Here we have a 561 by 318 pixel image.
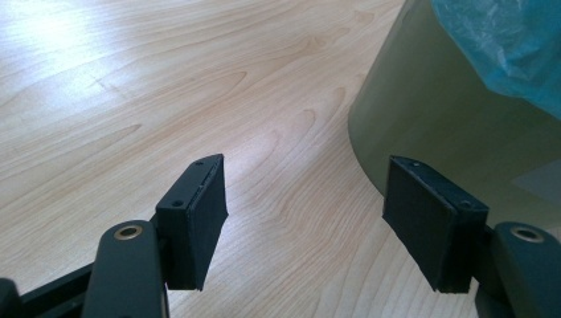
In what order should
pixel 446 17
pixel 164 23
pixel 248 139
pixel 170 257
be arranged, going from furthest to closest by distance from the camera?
1. pixel 164 23
2. pixel 248 139
3. pixel 446 17
4. pixel 170 257

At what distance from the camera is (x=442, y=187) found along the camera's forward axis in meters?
0.077

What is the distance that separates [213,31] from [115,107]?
12.1 centimetres

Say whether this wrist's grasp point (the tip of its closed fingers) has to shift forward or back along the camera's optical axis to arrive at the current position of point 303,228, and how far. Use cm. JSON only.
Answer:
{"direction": "forward", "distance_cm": 6.5}

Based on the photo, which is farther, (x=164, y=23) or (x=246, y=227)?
(x=164, y=23)

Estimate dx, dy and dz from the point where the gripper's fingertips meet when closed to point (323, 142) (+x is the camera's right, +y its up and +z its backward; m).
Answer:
(0.024, 0.020, -0.109)

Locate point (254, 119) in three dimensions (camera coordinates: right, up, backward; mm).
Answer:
(-20, 30, -217)

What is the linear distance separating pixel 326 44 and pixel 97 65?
0.692 ft

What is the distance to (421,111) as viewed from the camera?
0.520 ft

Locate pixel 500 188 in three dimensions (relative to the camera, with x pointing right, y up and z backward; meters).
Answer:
(0.113, -0.015, -0.147)

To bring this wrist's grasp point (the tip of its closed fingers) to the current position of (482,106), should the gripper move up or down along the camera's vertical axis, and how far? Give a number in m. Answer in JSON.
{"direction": "up", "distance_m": 0.032}

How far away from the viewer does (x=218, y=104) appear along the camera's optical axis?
0.711ft

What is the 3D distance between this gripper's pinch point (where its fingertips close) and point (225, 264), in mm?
76

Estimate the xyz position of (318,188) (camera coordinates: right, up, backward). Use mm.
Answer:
(26, -20, -198)

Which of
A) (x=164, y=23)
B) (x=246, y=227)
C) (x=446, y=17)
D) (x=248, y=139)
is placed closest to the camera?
(x=446, y=17)

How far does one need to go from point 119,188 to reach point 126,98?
0.070 m

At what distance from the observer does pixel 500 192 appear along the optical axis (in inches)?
5.72

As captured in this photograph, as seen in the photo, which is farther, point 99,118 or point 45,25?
point 45,25

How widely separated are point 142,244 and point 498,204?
172 millimetres

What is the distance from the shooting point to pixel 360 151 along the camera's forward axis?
0.708 ft

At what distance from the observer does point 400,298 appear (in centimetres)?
17.0

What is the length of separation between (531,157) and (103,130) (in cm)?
23.2

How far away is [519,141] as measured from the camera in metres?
0.128

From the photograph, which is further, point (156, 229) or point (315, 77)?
point (315, 77)

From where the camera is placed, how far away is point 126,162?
17.3 centimetres

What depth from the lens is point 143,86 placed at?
0.208 m
